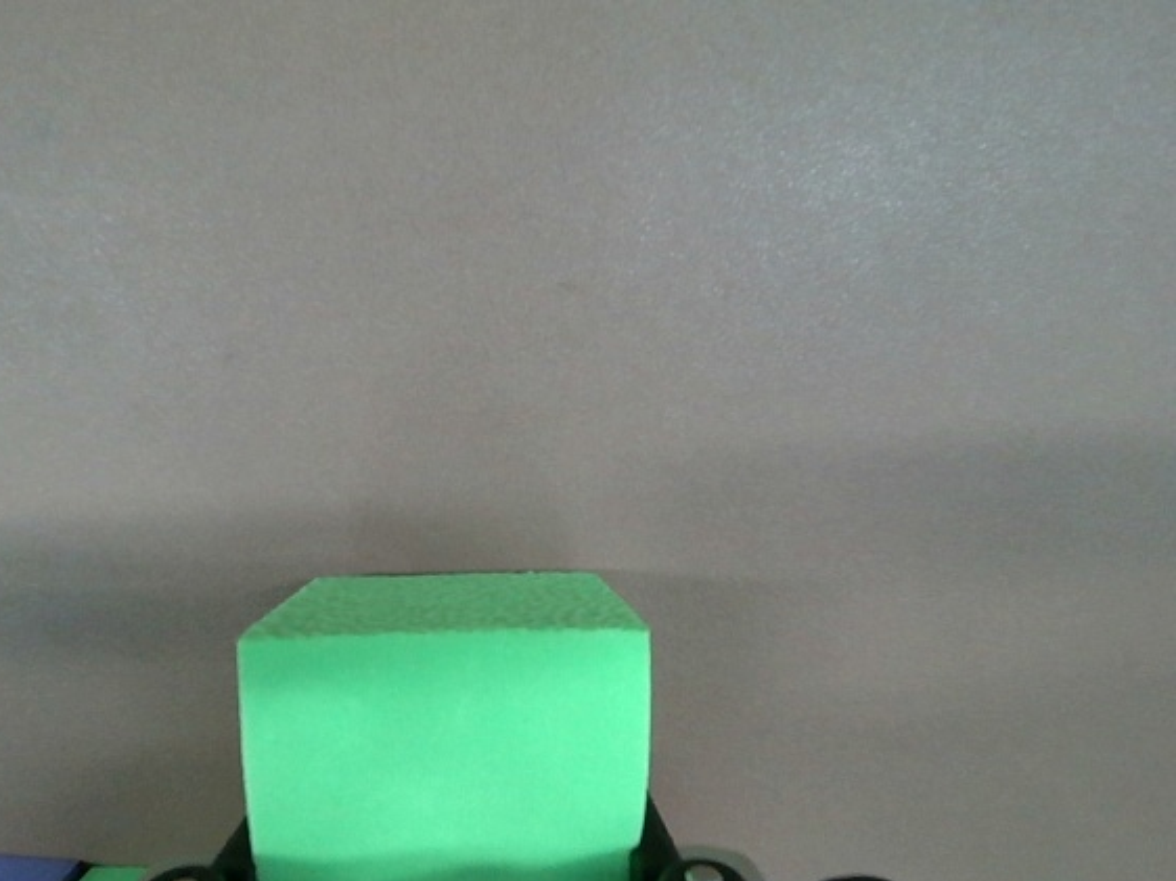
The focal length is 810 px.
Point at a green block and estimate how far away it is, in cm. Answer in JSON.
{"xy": [448, 727], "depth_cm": 11.8}
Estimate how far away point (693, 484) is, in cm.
18.3
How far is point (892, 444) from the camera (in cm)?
18.1
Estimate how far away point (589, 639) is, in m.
0.118
